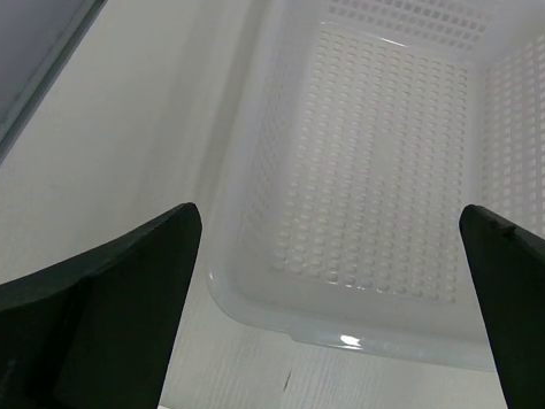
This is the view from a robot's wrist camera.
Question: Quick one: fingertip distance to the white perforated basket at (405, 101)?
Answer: Something like 33.5 centimeters.

